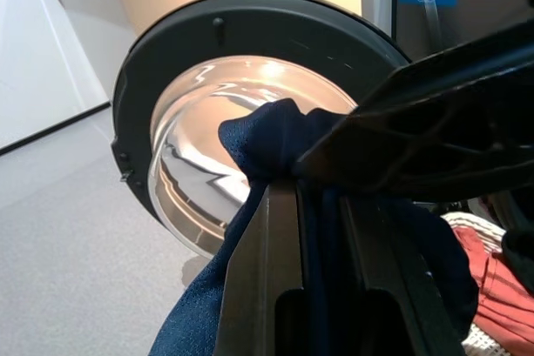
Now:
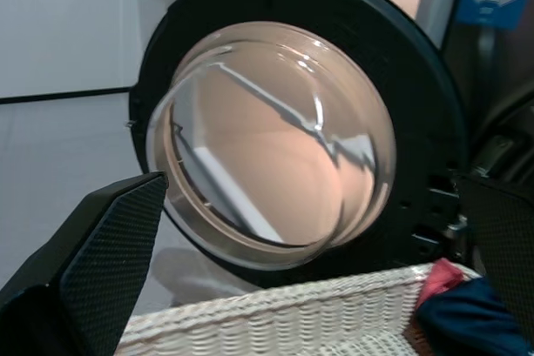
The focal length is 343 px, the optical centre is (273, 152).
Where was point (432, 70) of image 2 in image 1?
[391, 65]
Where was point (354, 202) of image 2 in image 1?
hidden
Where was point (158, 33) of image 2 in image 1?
[121, 92]
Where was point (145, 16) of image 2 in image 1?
[83, 33]
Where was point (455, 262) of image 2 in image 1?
[453, 215]
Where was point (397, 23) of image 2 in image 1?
[347, 32]
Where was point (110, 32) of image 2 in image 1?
[54, 60]
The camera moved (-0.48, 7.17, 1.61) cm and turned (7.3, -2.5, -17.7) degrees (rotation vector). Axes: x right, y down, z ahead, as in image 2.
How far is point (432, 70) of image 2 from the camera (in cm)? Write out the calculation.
Same point in image 1: (391, 65)
Lens distortion: small
Without the rotation = (391, 65) rotated by (-7.3, 2.5, 17.7) degrees = (420, 150)
Disparity in y = 150 - 70 = 80 px
Pixels from centre = 150 - 152 = -2 px
Depth = (focal length × move down - pixels from centre × move ahead) / disparity = (343 × 7.17 - (-2) × 1.61) / 80 = (2459.31 - (-3.22)) / 80 = 2462.53 / 80 = 30.8 cm
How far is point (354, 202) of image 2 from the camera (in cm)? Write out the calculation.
Same point in image 1: hidden, so can't triangulate
Depth by eye ≈ 35.4 cm
